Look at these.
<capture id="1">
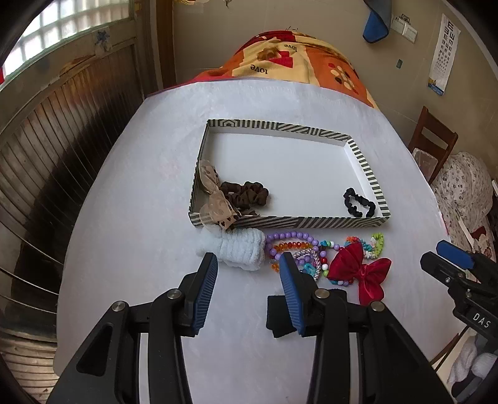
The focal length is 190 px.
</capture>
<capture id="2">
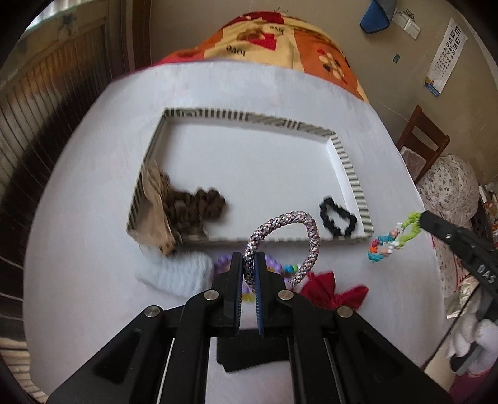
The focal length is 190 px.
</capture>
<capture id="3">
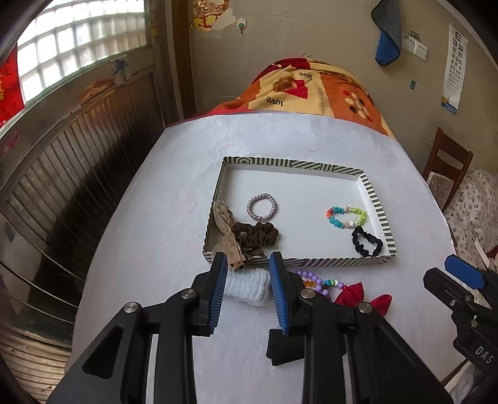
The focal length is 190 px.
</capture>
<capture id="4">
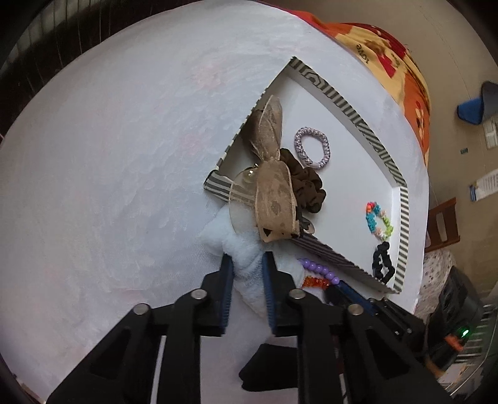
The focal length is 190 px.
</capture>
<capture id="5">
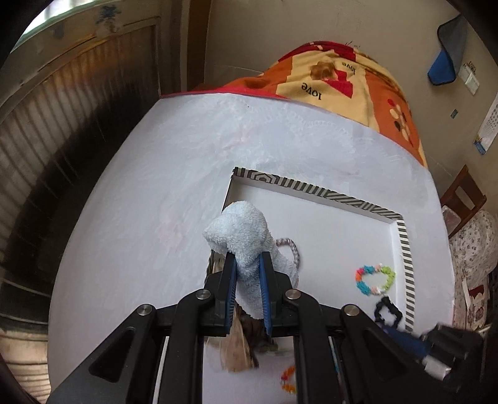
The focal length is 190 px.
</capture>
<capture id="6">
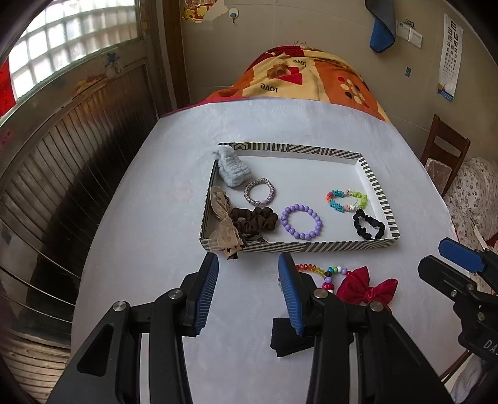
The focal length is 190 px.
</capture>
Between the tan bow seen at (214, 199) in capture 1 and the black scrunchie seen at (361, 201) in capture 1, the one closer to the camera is the tan bow.
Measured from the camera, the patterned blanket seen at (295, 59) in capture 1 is forty-seven centimetres away.
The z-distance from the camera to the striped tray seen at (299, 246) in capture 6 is twenty-six centimetres.
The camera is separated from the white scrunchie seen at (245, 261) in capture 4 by eleven centimetres.
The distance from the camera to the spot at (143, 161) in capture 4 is thirteen centimetres.
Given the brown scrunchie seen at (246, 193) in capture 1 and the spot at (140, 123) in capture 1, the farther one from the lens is the spot at (140, 123) in capture 1.
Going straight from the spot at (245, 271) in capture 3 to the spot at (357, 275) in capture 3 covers twenty centimetres.
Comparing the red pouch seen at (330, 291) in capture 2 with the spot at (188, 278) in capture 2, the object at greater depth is the red pouch seen at (330, 291) in capture 2.
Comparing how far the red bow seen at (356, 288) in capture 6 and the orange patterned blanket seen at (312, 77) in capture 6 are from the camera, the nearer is the red bow.
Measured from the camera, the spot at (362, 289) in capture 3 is twenty-two centimetres away.
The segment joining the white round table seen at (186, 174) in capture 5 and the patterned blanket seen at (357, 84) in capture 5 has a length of fifty centimetres.
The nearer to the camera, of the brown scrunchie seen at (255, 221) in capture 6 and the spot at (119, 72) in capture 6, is the brown scrunchie seen at (255, 221) in capture 6.
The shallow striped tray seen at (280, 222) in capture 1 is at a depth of twenty-six centimetres.
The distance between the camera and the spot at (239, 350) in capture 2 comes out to sixteen centimetres.
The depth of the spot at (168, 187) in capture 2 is twenty-five centimetres.
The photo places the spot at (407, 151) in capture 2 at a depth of seventy centimetres.
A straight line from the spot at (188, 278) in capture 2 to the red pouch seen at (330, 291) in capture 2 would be sixteen centimetres long.
